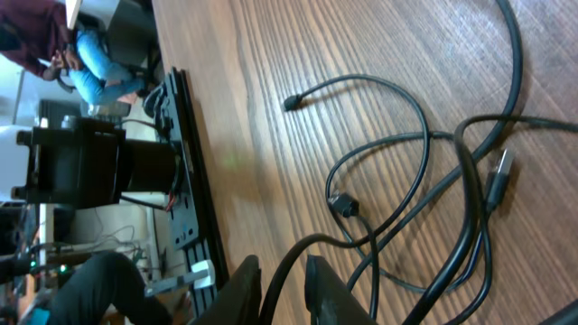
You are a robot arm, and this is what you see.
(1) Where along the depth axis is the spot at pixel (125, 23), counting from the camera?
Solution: 87 inches
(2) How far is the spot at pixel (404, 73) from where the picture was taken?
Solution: 8 inches
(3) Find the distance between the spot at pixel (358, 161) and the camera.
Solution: 9 inches
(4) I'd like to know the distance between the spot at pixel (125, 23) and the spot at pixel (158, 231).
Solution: 64 inches
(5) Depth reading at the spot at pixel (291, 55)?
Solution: 11 inches
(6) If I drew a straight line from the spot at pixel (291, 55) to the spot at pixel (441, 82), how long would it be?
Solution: 6 inches
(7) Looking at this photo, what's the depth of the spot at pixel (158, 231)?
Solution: 91 inches
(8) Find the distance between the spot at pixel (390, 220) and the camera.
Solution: 8 inches
